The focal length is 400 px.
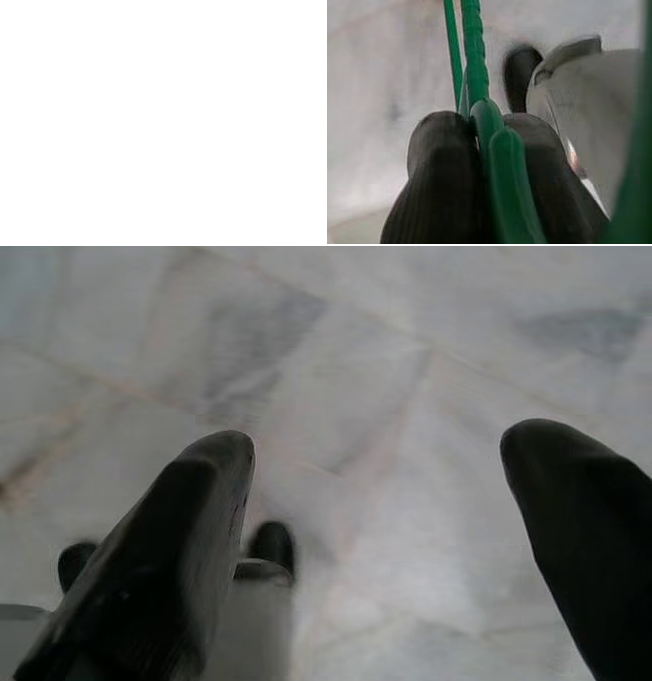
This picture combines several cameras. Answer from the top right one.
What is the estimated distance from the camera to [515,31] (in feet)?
2.029

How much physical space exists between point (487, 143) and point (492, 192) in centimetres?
1.1

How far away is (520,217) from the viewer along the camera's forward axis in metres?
0.070

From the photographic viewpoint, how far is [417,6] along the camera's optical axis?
61.2 cm

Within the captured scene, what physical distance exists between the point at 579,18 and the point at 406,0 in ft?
0.878

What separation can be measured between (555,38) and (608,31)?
3.13 inches

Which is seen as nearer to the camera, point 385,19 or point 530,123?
point 530,123

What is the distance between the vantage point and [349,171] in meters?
0.684

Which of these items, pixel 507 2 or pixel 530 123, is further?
pixel 507 2

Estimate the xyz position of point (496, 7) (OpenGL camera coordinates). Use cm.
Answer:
(1.0, 17.6, -61.0)

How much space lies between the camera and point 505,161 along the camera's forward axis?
71mm

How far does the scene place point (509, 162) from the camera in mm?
71

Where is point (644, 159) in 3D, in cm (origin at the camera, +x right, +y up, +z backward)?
(2.9, -0.7, -7.9)

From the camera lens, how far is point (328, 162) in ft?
2.234

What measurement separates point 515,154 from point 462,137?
12 mm

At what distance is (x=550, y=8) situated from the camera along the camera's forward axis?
610mm

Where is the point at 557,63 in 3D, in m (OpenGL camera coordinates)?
(0.084, 0.074, -0.510)

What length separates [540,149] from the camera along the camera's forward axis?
77 mm

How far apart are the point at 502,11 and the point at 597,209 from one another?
1.850 ft

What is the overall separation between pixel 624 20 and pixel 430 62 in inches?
11.92

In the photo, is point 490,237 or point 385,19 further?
point 385,19
